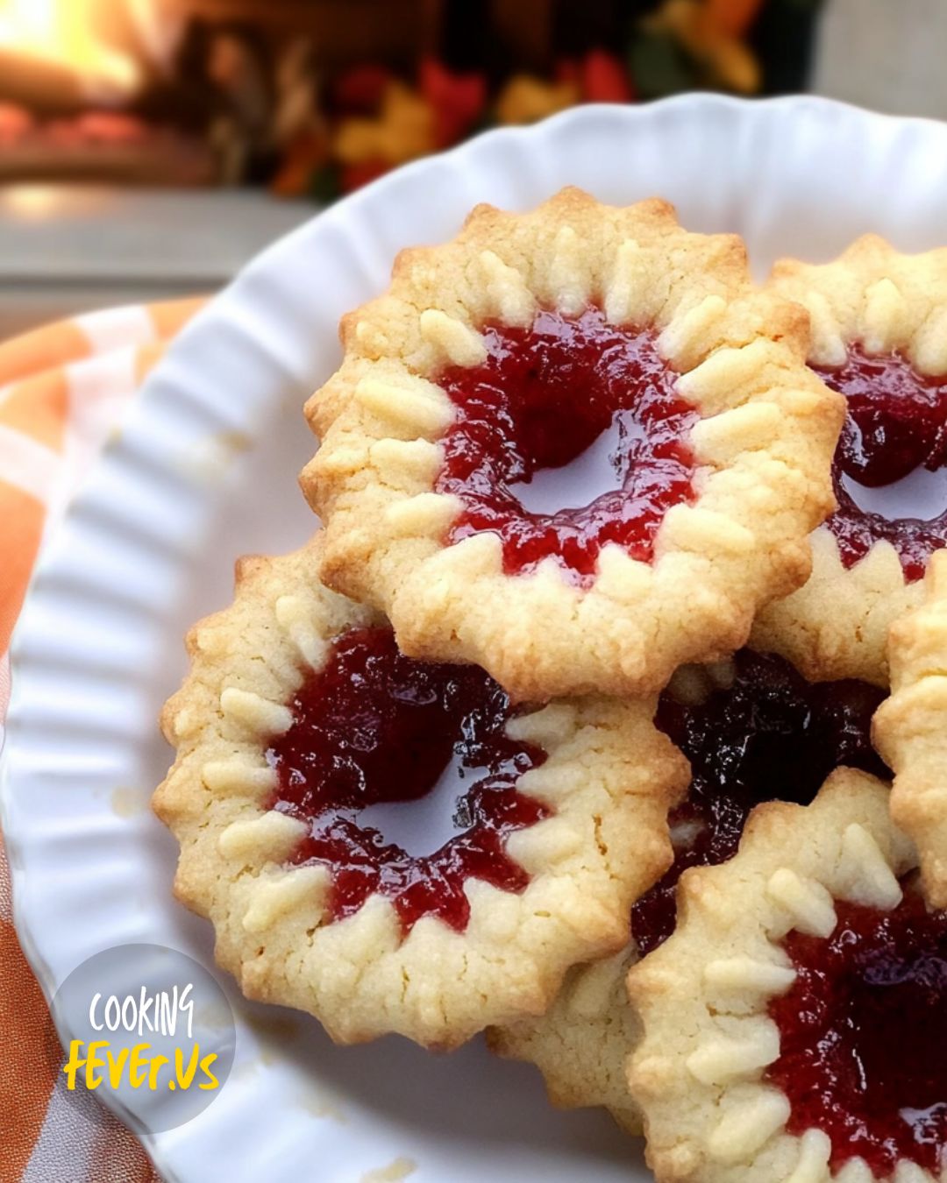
> Depth reading at the jam-filled cookie at pixel column 572, row 449? Report lengths in m. Digits only.
0.228
> Before the grasp: does the red jam filling at pixel column 402, row 763 fit within a 0.07 m grip aperture? Write 1 for yes and 0 for no.
1
> width check, the jam-filled cookie at pixel column 572, row 449 vs 0.11 m: is it wider
Write 1 for yes and 0 for no.
0
> i need the depth for the red jam filling at pixel column 402, row 763
Report lengths in m. Digits only.
0.228
